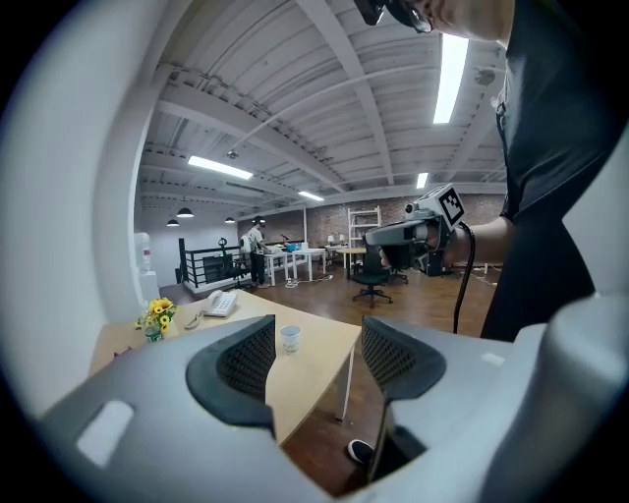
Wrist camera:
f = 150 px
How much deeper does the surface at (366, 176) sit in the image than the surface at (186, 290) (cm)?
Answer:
108 cm.
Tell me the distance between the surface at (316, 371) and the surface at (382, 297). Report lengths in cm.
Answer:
241 cm.
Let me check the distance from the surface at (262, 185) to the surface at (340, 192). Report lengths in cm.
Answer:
266 cm.
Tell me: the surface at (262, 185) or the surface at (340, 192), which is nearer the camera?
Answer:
The surface at (262, 185).
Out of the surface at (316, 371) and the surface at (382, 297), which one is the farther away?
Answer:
The surface at (382, 297).
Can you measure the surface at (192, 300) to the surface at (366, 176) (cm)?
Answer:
552 cm.
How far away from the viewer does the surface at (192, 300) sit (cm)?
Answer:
250 cm.
